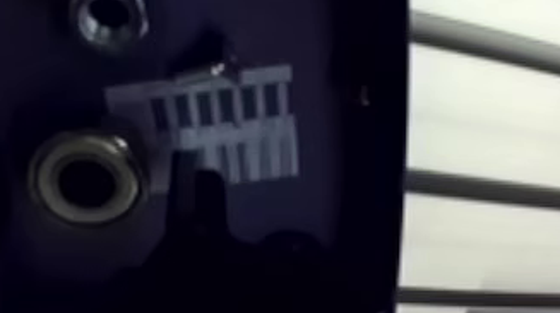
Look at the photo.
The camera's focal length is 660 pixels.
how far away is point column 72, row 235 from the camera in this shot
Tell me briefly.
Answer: 19.3 centimeters.
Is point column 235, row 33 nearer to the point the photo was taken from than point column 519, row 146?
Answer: yes
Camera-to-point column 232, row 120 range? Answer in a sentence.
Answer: It's 17.9 centimeters away.
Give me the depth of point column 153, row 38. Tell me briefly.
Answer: Depth: 16.3 centimeters.
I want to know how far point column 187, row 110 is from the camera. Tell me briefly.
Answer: 17.6 centimeters or so.
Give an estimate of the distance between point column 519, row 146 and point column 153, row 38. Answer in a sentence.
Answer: It's about 12.3 centimeters.
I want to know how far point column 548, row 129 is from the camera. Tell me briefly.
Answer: Somewhere near 20.5 centimeters.
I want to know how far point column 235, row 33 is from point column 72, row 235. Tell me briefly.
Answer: Straight line: 8.1 centimeters.
